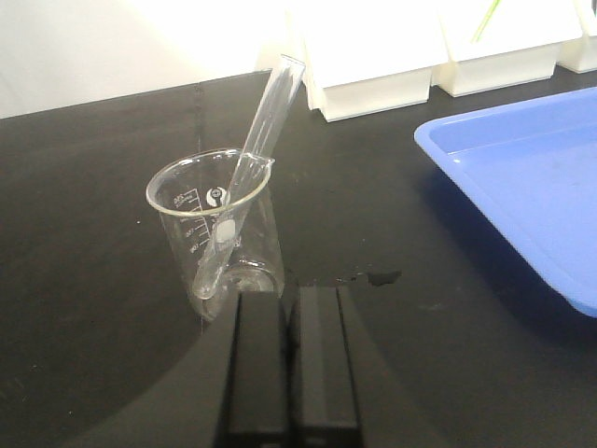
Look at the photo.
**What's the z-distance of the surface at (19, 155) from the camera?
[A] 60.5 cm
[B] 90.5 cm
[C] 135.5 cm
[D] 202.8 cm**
A

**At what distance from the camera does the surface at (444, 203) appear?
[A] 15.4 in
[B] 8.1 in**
A

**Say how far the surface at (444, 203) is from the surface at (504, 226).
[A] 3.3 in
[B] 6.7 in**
A

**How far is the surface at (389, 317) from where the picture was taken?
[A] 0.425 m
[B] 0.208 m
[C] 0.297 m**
C

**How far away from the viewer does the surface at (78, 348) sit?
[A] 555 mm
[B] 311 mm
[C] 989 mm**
B

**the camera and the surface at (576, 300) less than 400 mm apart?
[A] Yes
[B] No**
A

